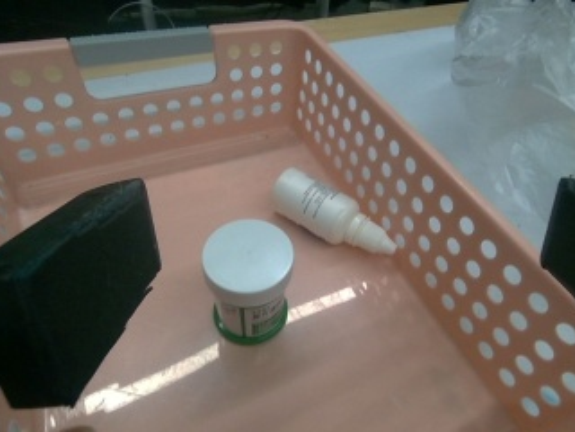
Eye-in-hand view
Input: What would you say the width of the white dropper bottle near (327, 209) is in inches? Leave out the unit.
Output: 1.1
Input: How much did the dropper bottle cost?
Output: Can't tell from the photo.
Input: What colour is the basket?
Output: The basket is a peachy pink.
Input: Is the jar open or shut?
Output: The jar is shut.
Input: how long is the white dropper bottle near (327, 209) actually, not in the image
Give it in inches. Leave out the unit.
Output: 3.3
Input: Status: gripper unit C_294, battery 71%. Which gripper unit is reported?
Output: Unit C_294.
